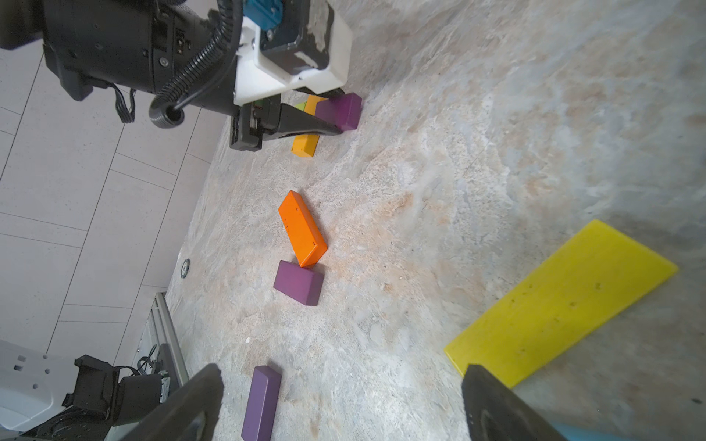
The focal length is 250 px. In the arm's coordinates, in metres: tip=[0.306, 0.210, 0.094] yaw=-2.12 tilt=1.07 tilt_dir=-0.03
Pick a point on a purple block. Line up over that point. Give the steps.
Purple block: at (258, 423)
Where the gripper would land: (435, 365)
Error right in the picture ~ -0.171 m
Error up in the picture ~ -0.052 m
Picture right, in the arm's axes = (cos(yaw), sin(yaw)) = (cos(-2.12), sin(-2.12)) = (-0.522, -0.853)
Picture up, in the arm's axes = (-sin(yaw), cos(yaw)) = (0.853, -0.522)
Move = error right * picture right + error up * picture up = -0.171 * (-0.522, -0.853) + (-0.052) * (0.853, -0.522) = (0.045, 0.173) m
Goal = tip + move = (0.306, 0.210) + (0.045, 0.173) = (0.351, 0.383) m
Length of the move = sqrt(0.045**2 + 0.173**2) = 0.179 m
Already lined up (within 0.02 m)? 0.179 >= 0.02, so no
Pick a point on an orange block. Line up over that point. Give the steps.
Orange block: at (310, 247)
Where the gripper would land: (435, 365)
Error right in the picture ~ -0.103 m
Error up in the picture ~ 0.092 m
Picture right, in the arm's axes = (cos(yaw), sin(yaw)) = (cos(-2.12), sin(-2.12)) = (-0.522, -0.853)
Picture up, in the arm's axes = (-sin(yaw), cos(yaw)) = (0.853, -0.522)
Move = error right * picture right + error up * picture up = -0.103 * (-0.522, -0.853) + 0.092 * (0.853, -0.522) = (0.132, 0.040) m
Goal = tip + move = (0.306, 0.210) + (0.132, 0.040) = (0.438, 0.250) m
Length of the move = sqrt(0.132**2 + 0.040**2) = 0.138 m
Already lined up (within 0.02 m)? 0.138 >= 0.02, so no
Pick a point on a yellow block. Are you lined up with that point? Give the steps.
Yellow block: at (604, 270)
Where the gripper would land: (435, 365)
Error right in the picture ~ 0.085 m
Error up in the picture ~ 0.037 m
Picture right, in the arm's axes = (cos(yaw), sin(yaw)) = (cos(-2.12), sin(-2.12)) = (-0.522, -0.853)
Picture up, in the arm's axes = (-sin(yaw), cos(yaw)) = (0.853, -0.522)
Move = error right * picture right + error up * picture up = 0.085 * (-0.522, -0.853) + 0.037 * (0.853, -0.522) = (-0.013, -0.092) m
Goal = tip + move = (0.306, 0.210) + (-0.013, -0.092) = (0.293, 0.118) m
Length of the move = sqrt((-0.013)**2 + (-0.092)**2) = 0.093 m
Lined up (within 0.02 m)? 0.093 >= 0.02, so no
